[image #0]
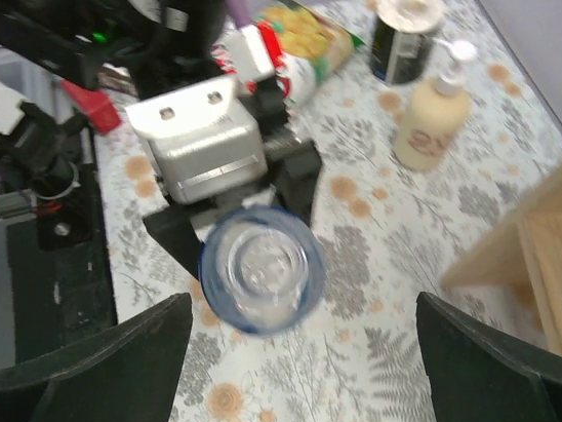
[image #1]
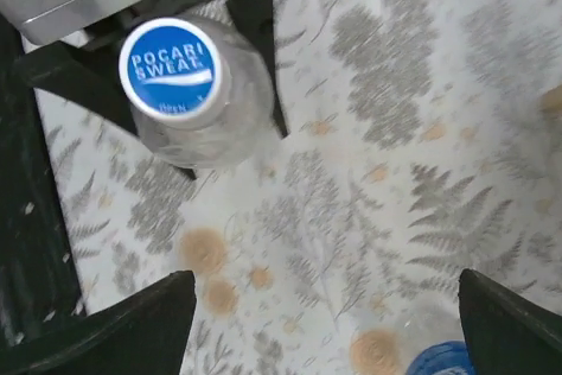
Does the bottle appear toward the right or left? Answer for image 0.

right

